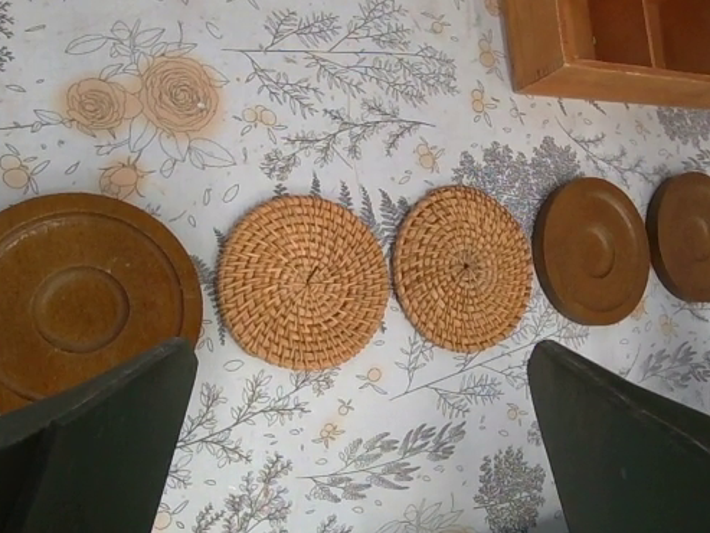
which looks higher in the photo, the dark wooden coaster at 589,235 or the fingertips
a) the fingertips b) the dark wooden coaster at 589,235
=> b
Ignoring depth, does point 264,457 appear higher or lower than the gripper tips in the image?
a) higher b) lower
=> b
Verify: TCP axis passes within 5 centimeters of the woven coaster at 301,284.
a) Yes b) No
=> b
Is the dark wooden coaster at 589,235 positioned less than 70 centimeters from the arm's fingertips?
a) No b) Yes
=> b
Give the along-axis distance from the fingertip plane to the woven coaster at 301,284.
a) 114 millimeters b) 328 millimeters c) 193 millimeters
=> a
